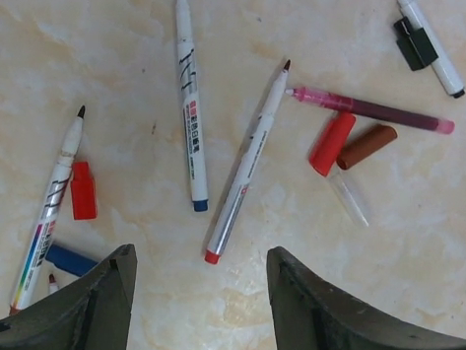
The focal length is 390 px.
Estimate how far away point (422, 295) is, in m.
0.28
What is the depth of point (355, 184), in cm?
26.0
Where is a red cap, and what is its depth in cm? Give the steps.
Pixel: (331, 140)
Edges: (316, 169), (347, 112)
Size in the image = √((347 - 316)² + (169 - 112)²) = 65 px
Real size ≈ 4.1 cm
Depth = focal length × real size / size in the image = 390 × 4.1 / 65 = 24.6 cm
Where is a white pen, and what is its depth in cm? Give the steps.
Pixel: (244, 175)
Edges: (209, 262), (289, 61)
Size in the image = √((289 - 209)² + (262 - 61)²) = 216 px
Real size ≈ 13.4 cm
Depth = focal length × real size / size in the image = 390 × 13.4 / 216 = 24.2 cm
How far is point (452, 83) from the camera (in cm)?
24.9
